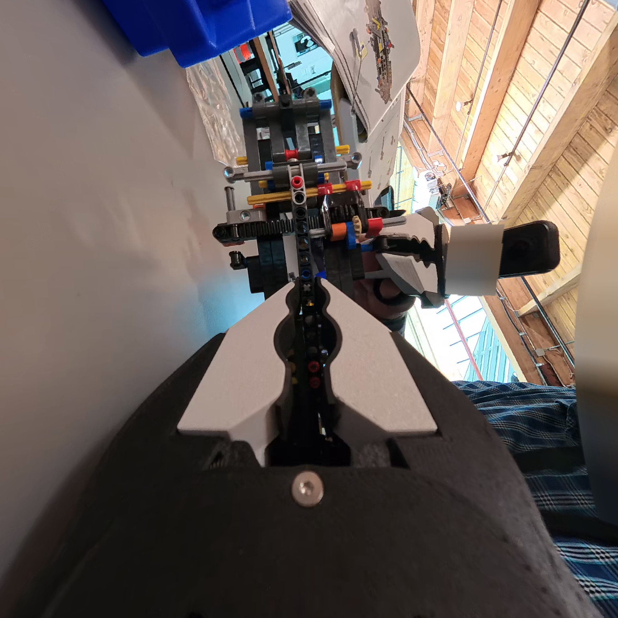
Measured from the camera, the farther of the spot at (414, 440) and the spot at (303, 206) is the spot at (303, 206).
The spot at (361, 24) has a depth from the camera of 15.4 inches.
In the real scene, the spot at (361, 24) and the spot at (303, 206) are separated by 18.0 inches, point to point.
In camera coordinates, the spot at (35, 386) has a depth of 2.9 inches.
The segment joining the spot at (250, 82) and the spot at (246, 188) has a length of 206.2 inches.
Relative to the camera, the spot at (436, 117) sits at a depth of 190.8 inches.
